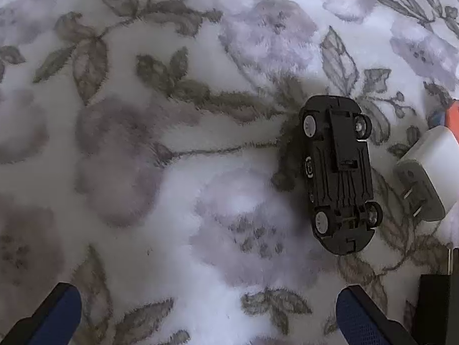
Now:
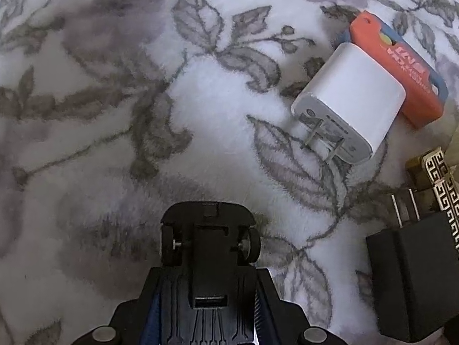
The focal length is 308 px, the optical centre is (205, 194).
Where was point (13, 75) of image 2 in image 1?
[163, 49]
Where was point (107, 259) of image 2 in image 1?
[237, 251]
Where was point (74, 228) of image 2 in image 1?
[213, 218]
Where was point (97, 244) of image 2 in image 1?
[231, 237]
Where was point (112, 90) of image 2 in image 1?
[266, 102]
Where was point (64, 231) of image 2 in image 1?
[201, 218]
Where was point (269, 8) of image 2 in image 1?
[389, 71]
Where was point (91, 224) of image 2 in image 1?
[230, 218]
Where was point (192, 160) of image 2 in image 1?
hidden
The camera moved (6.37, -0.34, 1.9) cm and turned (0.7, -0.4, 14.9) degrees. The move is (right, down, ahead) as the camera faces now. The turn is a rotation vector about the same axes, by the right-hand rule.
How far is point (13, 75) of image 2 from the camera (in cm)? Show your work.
In image 1: (163, 49)
Lens distortion: too large to triangulate
Depth: about 13.4 cm
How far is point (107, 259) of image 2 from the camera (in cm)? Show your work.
In image 1: (237, 251)
Lens distortion: too large to triangulate
Depth: about 12.3 cm
